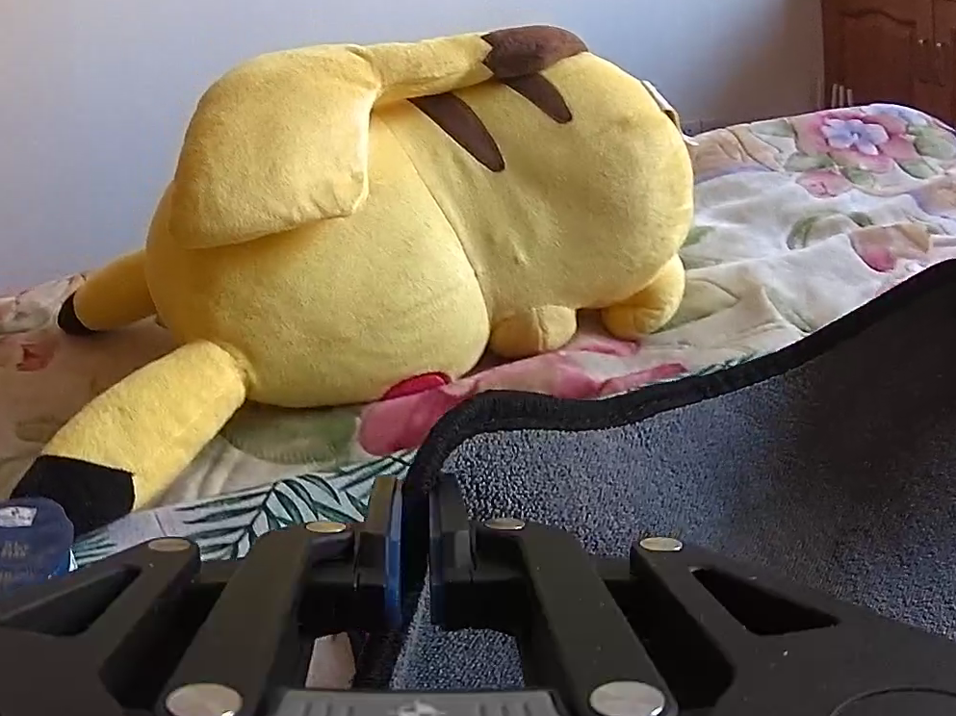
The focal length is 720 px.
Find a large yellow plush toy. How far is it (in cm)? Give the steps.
Position in the image: (414, 219)
Endpoints: (259, 56), (376, 398)
Span in pixels = √((376 - 259)² + (398 - 56)²) = 361 px
Physical span ≈ 22.3 cm
Distance from the camera = focal length × physical span / span in pixels = 720 × 22.3 / 361 = 44.5 cm
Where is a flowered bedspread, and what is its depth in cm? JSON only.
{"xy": [848, 207], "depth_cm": 63.2}
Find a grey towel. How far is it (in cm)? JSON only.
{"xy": [797, 477], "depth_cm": 19.1}
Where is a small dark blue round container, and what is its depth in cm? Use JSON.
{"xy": [2, 548], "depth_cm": 23.1}
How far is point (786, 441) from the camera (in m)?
0.20
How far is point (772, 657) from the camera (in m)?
0.06
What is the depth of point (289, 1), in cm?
127.8
